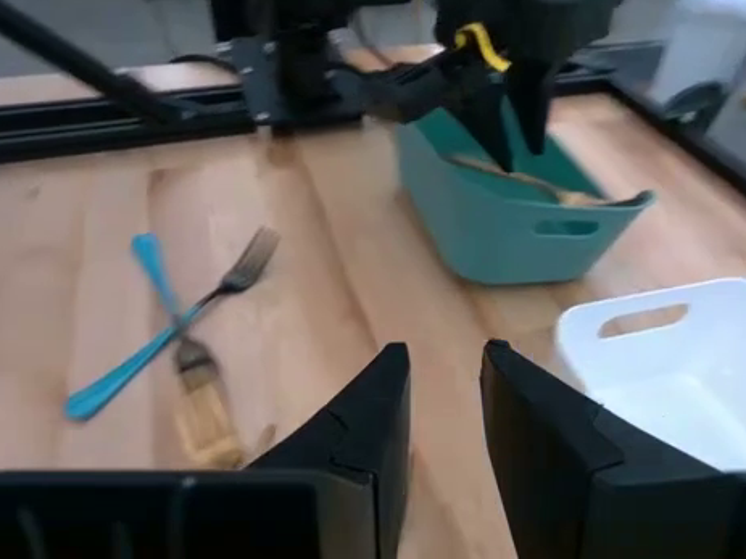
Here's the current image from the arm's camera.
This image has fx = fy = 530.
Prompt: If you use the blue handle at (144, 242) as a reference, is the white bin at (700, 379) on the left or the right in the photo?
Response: Right.

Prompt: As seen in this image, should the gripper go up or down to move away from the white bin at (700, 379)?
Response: Up.

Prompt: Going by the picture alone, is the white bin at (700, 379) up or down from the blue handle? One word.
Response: Down.

